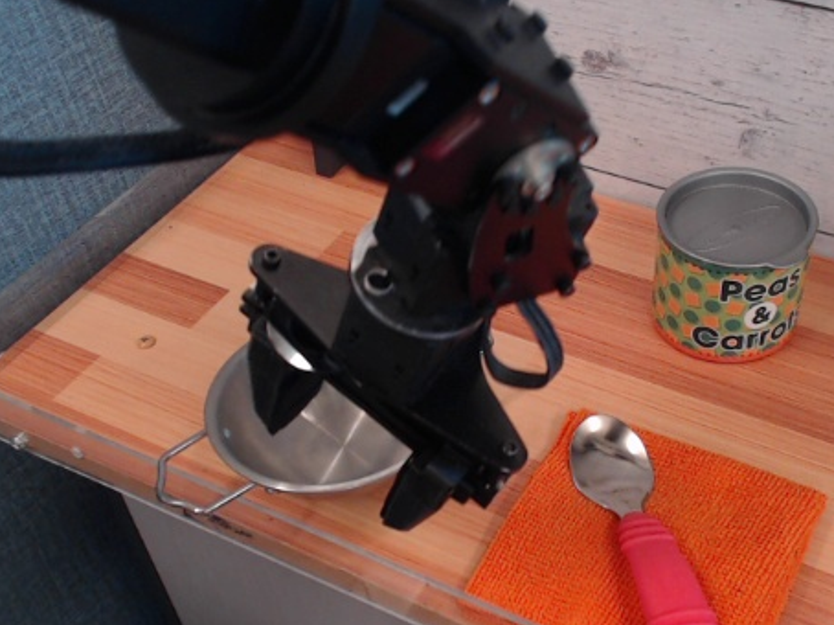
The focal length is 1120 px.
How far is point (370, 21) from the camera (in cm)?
16.8
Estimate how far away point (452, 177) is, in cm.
22.7
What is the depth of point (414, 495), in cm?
34.9
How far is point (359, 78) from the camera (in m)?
0.20
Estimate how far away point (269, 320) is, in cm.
34.1
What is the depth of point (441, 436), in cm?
32.9
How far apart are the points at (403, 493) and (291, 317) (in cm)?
6.5
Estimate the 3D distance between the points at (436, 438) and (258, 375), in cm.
6.3
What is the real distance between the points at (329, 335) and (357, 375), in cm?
1.5
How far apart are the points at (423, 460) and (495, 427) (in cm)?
2.5
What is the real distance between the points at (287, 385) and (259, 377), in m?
0.01
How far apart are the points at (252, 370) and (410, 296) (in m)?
0.10
